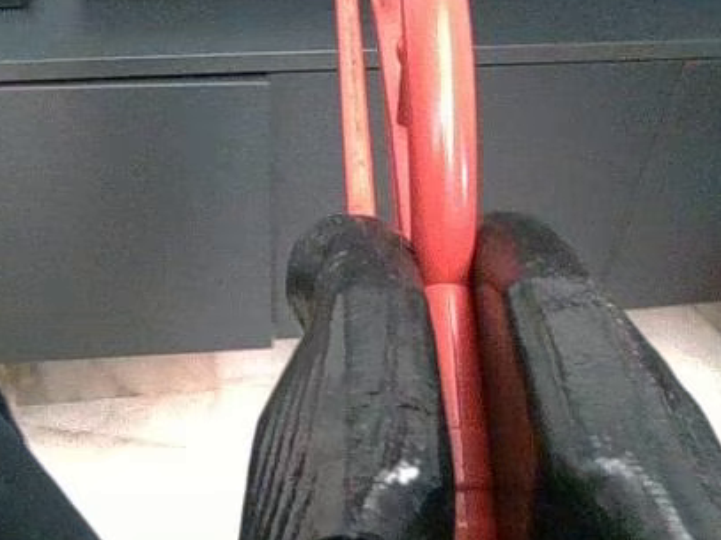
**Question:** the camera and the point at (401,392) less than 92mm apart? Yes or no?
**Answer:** Yes.

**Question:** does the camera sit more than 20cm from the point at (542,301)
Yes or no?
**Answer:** No.

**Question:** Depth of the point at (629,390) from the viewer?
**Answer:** 6cm.

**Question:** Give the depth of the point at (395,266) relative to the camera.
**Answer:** 8cm.

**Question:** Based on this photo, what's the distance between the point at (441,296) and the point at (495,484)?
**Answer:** 2cm.

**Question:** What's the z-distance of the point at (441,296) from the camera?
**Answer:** 9cm.

